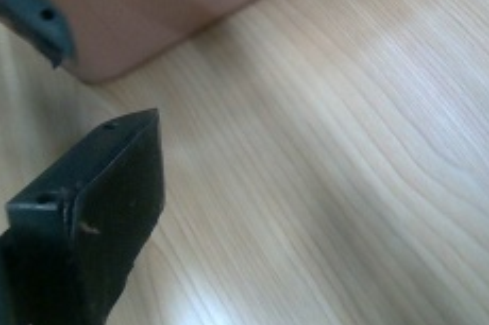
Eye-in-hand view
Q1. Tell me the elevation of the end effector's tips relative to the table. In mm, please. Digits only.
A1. 89

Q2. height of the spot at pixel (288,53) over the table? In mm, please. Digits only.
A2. 0

